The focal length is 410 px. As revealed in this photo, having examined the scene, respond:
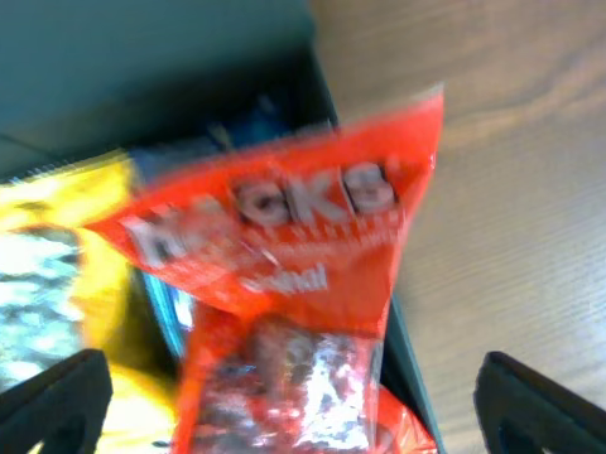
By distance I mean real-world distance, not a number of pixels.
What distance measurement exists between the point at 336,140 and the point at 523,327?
0.21 m

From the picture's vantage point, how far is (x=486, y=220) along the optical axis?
253 mm

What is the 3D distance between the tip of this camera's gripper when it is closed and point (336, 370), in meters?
0.05

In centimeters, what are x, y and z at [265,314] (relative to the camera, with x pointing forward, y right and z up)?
(14.4, -1.3, -3.1)

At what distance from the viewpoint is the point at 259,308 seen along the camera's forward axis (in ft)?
0.47

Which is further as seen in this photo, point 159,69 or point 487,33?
point 487,33

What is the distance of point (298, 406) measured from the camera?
0.455ft

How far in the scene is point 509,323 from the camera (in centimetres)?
25.7

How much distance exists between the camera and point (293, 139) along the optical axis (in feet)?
0.63

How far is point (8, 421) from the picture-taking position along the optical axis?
62 mm

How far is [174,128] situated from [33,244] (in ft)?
0.25

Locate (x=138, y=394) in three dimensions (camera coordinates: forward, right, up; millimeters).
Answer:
(157, -64, -65)

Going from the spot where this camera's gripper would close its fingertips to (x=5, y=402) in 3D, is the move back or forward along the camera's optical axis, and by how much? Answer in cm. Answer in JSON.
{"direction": "back", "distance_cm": 3.1}

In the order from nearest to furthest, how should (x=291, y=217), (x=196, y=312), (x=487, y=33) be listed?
(x=291, y=217) < (x=196, y=312) < (x=487, y=33)

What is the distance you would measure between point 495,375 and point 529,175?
20.5 centimetres

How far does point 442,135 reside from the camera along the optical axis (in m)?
0.25

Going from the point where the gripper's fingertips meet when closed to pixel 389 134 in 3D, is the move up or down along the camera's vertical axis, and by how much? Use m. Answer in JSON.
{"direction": "up", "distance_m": 0.059}

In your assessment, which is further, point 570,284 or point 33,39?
point 570,284

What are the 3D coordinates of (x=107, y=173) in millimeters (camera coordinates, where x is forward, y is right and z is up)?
(167, -81, 22)

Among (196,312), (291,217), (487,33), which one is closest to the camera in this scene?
(291,217)

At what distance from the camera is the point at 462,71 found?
24.7cm

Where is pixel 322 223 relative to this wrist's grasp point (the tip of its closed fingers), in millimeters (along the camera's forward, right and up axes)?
(30, 10, 35)

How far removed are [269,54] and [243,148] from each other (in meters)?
0.04

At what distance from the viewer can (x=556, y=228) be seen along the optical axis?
0.856ft

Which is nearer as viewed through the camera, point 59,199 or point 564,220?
point 59,199

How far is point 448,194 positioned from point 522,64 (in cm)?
9.3

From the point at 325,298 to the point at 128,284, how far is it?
84mm
